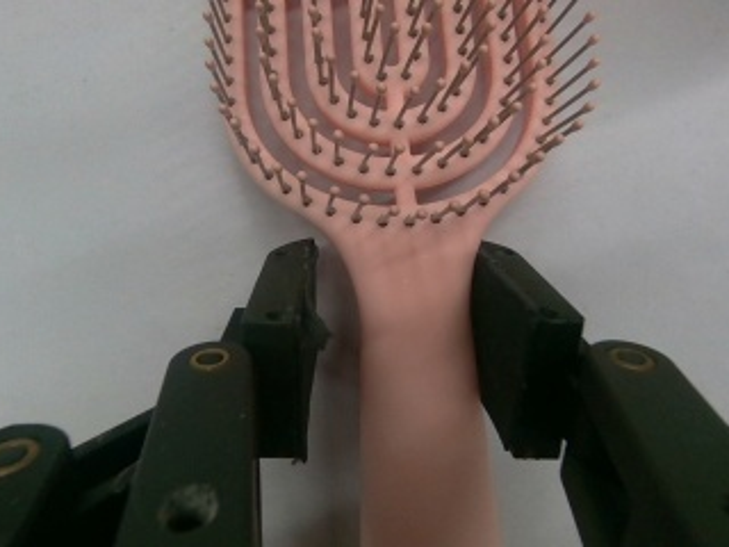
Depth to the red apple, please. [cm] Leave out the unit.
no red apple in view
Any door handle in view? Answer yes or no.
no
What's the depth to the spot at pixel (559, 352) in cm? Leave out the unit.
7.2
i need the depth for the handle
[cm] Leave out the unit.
8.2
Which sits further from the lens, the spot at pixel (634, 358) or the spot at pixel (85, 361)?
spot at pixel (85, 361)
